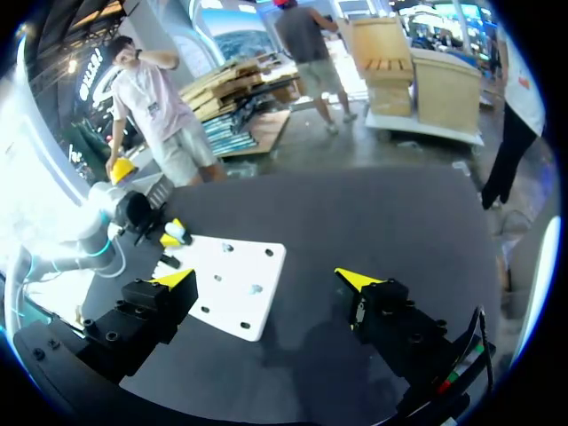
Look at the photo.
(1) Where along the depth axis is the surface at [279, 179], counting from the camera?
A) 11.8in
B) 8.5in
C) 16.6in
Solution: C
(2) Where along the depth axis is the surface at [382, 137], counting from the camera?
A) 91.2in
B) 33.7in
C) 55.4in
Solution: C
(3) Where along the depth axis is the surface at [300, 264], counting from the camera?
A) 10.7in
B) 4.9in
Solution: A
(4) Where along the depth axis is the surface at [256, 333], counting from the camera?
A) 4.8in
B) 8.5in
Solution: B
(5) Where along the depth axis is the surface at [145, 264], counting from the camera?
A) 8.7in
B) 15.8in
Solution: B
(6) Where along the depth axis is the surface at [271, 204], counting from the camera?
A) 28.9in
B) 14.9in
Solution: B
